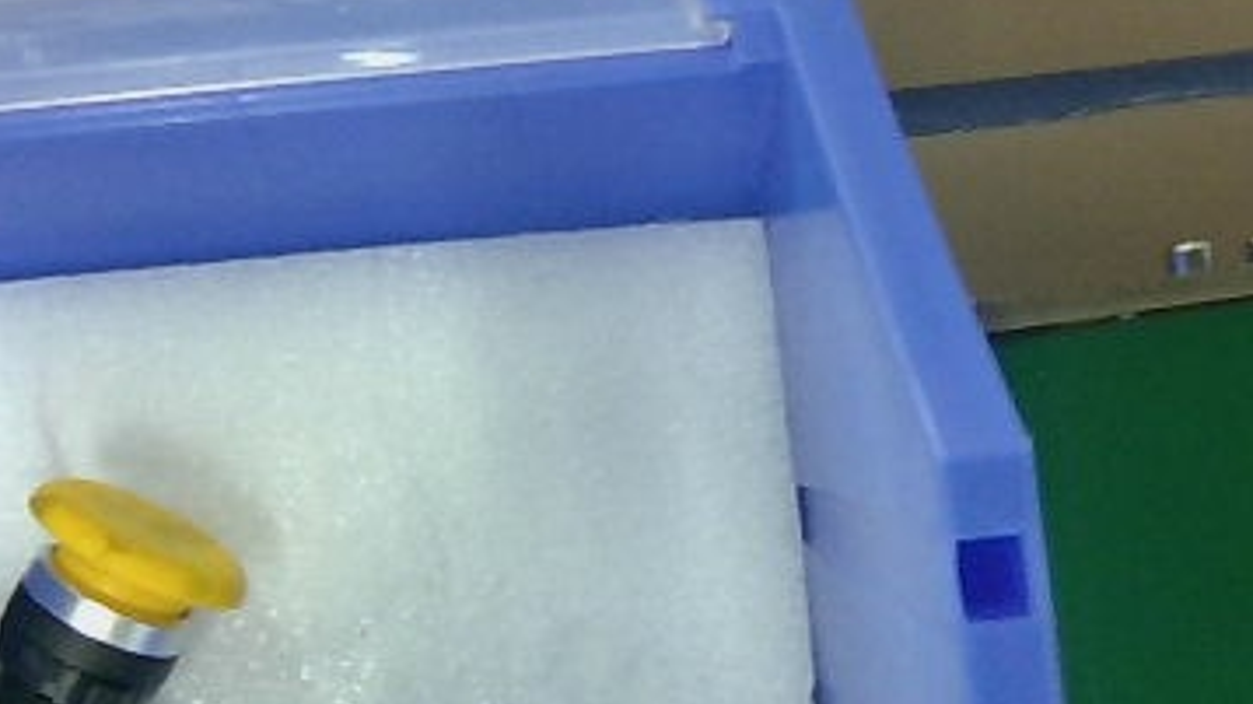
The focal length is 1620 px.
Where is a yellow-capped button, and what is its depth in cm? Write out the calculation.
Location: (124, 555)
Opposite edges: (32, 505), (232, 605)
Apparent size = sqrt((232 - 32)**2 + (605 - 505)**2) = 224 px
Physical size ~ 3.6 cm
Distance = focal length * physical size / apparent size = 1620 * 3.6 / 224 = 26.0 cm
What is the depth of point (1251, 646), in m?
0.260
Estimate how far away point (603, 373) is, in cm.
29.4
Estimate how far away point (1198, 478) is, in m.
0.260
